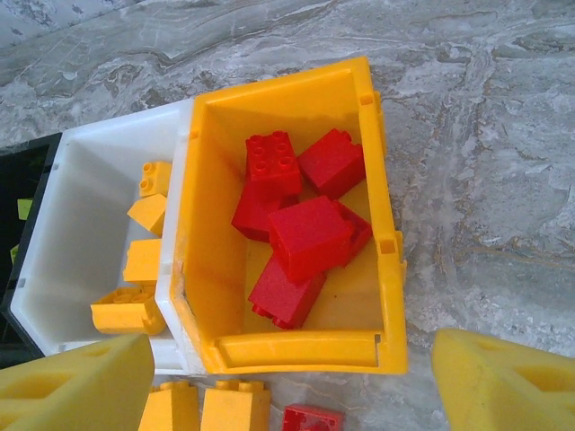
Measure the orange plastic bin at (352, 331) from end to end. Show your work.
True size: about 18.0 cm
Edges: (286, 76), (289, 370)
Size in the image = sqrt((289 - 286)^2 + (370 - 76)^2) = 294 px
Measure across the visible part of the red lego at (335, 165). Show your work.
True size: about 4.3 cm
Edges: (317, 142), (352, 187)
Size in the image = sqrt((352 - 317)^2 + (187 - 142)^2) = 57 px
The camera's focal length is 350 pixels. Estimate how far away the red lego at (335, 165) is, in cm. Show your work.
Distance = focal length * true size / size in the image = 350 * 4.3 / 57 = 26.4 cm
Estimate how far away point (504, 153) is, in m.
0.24
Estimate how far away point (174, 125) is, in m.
0.26
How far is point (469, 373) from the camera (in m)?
0.08
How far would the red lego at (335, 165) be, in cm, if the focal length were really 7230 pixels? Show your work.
Distance = focal length * true size / size in the image = 7230 * 4.3 / 57 = 545.4 cm
